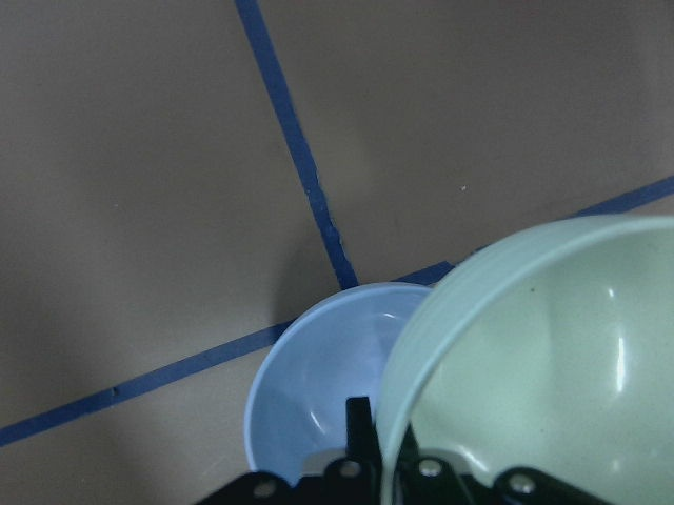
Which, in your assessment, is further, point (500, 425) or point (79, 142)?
point (79, 142)

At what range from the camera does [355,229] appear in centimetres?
26.1

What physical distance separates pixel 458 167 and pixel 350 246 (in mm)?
70

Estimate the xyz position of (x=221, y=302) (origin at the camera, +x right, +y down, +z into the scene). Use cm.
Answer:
(-6.3, 2.7, 26.4)

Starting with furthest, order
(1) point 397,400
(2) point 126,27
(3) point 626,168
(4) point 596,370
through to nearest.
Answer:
(3) point 626,168, (2) point 126,27, (4) point 596,370, (1) point 397,400

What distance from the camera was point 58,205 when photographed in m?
0.25

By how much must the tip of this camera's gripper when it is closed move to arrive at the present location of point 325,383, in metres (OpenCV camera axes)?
(-0.019, 0.012, 0.099)

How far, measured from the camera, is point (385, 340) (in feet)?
0.84

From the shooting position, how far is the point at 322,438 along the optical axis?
263 mm

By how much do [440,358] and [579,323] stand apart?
6.9cm

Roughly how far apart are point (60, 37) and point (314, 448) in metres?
0.24

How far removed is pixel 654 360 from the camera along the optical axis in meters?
0.17

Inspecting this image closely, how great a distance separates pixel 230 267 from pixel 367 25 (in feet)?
0.46

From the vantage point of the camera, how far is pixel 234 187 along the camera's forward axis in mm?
252

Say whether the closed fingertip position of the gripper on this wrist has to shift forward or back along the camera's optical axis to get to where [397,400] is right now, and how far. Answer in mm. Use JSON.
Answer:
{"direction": "back", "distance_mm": 30}

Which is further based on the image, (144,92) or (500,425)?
(144,92)

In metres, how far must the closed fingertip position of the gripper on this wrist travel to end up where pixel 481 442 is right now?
0.04

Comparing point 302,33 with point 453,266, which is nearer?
point 302,33

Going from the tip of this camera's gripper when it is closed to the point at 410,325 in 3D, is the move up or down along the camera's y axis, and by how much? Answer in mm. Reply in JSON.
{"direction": "up", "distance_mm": 35}

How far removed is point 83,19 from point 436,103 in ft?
0.57

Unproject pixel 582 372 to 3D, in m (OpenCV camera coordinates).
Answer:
(0.085, 0.042, 0.171)

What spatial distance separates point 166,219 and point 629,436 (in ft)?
0.73

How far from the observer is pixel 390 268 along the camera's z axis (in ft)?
0.88

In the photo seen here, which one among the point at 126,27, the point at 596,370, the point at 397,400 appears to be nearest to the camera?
the point at 397,400

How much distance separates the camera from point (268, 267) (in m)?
0.26

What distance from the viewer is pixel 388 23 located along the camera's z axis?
0.787ft

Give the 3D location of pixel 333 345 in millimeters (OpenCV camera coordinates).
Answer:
(-3, 48, 254)
